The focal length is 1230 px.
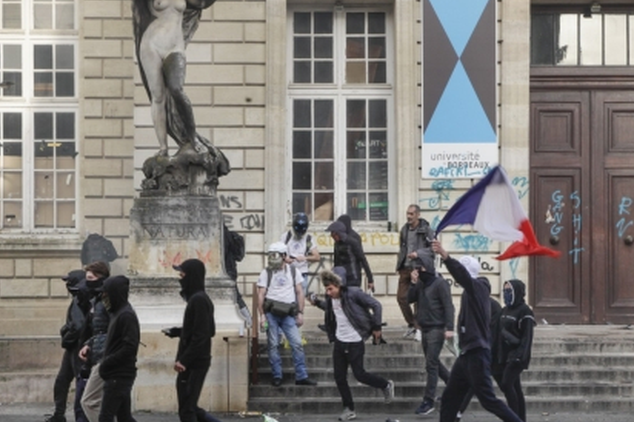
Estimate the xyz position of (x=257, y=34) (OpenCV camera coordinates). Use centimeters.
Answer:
(-94, -281, 1971)

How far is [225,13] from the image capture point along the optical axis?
64.7 feet

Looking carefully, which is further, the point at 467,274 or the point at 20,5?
the point at 20,5

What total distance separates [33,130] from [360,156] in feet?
17.8

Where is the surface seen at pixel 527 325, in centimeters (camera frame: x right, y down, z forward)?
(213, 116, 1238)

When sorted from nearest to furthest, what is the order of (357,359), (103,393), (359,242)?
(103,393), (357,359), (359,242)

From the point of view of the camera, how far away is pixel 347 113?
20.3 m

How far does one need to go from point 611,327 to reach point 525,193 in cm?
252

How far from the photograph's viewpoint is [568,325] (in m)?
19.6

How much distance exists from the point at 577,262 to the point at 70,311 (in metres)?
9.79

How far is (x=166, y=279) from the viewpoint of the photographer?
578 inches

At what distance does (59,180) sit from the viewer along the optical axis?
20.5 meters

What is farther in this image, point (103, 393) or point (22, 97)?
point (22, 97)

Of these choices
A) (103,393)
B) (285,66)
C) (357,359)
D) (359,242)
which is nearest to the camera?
(103,393)

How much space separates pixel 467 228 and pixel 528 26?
11.1 feet

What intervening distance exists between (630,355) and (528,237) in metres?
4.52

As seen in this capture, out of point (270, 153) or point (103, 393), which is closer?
point (103, 393)

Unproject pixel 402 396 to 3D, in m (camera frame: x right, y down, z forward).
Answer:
(1.03, 2.24, 14.78)

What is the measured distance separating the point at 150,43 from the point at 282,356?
4.26m

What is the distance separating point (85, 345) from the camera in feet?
39.3

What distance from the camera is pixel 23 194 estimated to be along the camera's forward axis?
20.5 m

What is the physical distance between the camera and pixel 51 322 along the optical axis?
19.7 m

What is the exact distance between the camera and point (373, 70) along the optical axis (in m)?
20.3
